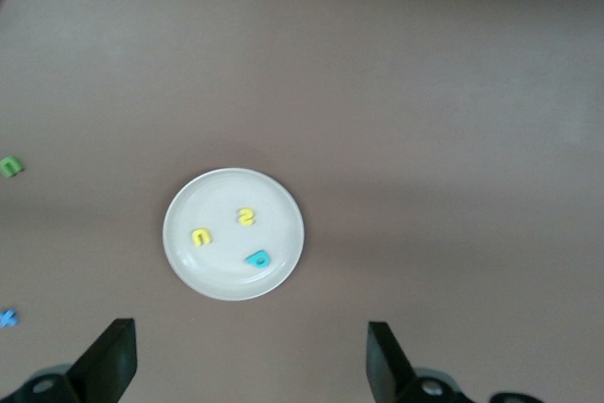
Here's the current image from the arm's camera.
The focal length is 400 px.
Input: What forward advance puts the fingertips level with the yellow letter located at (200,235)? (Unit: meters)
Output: 0.41 m.
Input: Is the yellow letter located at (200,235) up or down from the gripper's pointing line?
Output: Down.
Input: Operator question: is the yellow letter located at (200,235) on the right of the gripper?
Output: No.
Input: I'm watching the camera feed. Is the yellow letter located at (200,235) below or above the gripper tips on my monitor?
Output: Above.
